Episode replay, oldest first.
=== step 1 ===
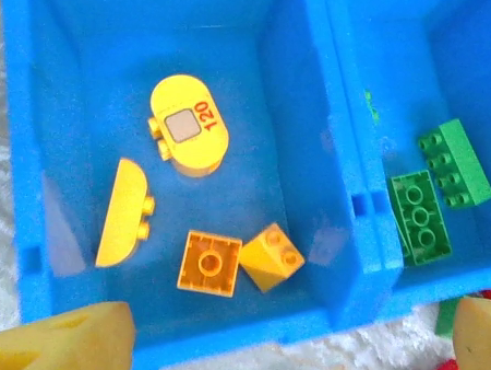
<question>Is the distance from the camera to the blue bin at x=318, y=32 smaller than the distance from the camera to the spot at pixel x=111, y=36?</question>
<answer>yes</answer>
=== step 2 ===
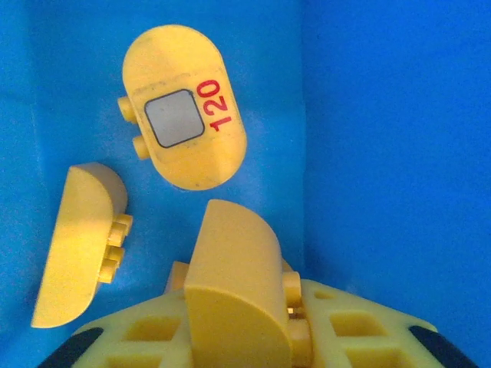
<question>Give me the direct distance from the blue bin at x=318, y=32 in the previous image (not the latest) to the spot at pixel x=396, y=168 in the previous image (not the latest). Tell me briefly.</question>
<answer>Best guess: 0.151 m.</answer>
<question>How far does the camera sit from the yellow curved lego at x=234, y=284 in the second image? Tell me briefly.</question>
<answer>Maybe 0.059 m.</answer>
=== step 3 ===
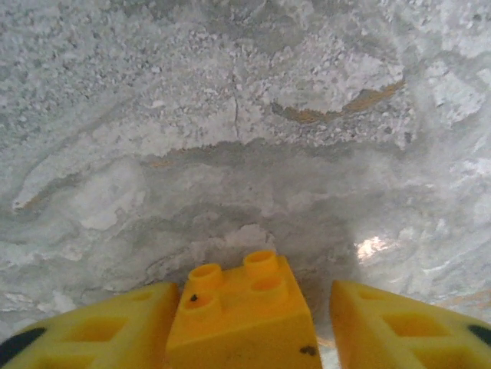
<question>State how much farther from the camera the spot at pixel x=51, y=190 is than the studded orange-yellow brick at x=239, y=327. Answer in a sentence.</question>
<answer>It's 0.024 m deeper.</answer>
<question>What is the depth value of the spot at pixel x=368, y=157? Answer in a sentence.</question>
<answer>The depth is 0.091 m.</answer>
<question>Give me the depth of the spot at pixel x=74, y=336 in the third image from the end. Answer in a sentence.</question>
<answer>I'd say 0.078 m.</answer>
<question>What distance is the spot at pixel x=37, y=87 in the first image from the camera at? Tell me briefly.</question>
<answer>Approximately 0.202 m.</answer>
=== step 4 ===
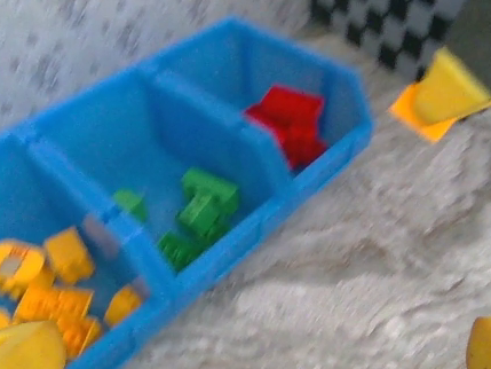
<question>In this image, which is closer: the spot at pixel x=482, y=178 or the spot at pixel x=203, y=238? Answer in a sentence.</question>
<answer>The nearer one is the spot at pixel x=203, y=238.</answer>
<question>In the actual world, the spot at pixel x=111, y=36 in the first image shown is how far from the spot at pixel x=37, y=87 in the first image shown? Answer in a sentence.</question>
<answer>The distance is about 0.120 m.</answer>
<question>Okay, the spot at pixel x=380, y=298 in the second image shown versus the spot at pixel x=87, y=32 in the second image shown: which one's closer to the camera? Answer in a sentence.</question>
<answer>It's the spot at pixel x=380, y=298 in the second image shown.</answer>
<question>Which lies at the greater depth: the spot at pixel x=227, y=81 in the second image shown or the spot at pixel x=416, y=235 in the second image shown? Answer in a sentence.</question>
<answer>It's the spot at pixel x=227, y=81 in the second image shown.</answer>
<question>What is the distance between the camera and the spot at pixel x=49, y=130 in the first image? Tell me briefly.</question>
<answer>0.210 m.</answer>
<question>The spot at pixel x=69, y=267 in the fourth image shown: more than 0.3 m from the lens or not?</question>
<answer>yes</answer>
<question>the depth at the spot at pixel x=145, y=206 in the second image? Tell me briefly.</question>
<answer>Around 0.148 m.</answer>
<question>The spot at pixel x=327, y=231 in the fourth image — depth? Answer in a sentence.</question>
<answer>It's 0.490 m away.</answer>
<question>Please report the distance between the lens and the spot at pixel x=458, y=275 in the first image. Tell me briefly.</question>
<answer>0.266 m, roughly.</answer>
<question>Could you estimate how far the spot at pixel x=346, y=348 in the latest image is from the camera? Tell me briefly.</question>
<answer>Roughly 0.402 m.</answer>
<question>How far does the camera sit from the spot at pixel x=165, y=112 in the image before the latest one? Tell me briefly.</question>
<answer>0.086 m.</answer>
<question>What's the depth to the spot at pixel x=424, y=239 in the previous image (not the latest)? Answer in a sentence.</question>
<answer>It's roughly 0.096 m from the lens.</answer>
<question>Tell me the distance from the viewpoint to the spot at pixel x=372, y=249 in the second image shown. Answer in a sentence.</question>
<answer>It's 0.108 m away.</answer>
